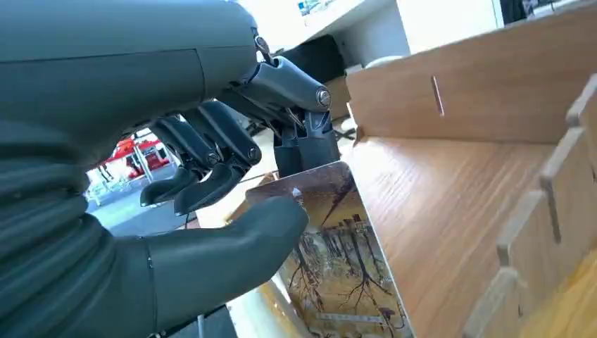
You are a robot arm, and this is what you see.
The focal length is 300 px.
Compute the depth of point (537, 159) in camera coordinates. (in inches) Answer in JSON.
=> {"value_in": 7.0}
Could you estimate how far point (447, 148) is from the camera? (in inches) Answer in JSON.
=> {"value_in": 9.2}
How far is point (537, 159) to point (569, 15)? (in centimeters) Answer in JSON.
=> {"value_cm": 7.6}
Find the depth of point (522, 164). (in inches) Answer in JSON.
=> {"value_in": 7.1}
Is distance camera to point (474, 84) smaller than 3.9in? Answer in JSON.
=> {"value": false}
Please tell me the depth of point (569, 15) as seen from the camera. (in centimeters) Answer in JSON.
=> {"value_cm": 14.3}
